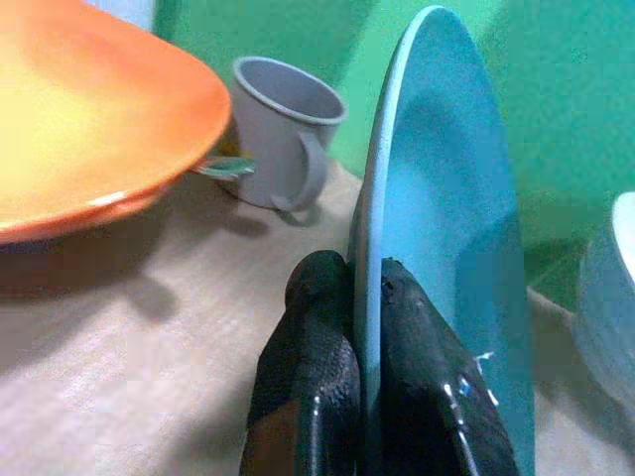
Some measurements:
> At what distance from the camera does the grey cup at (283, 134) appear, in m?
0.248 metres
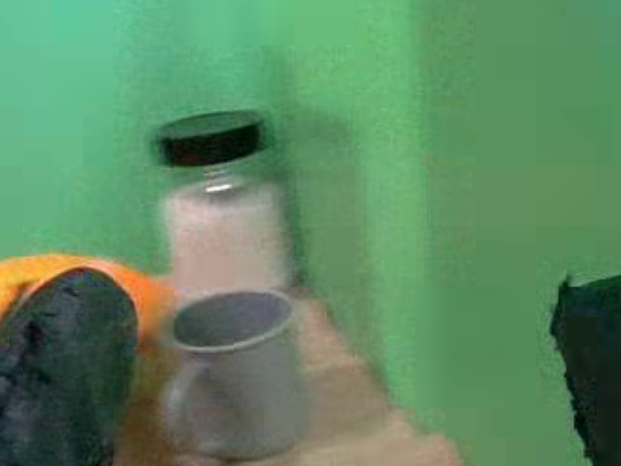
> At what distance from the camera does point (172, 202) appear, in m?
0.645 metres
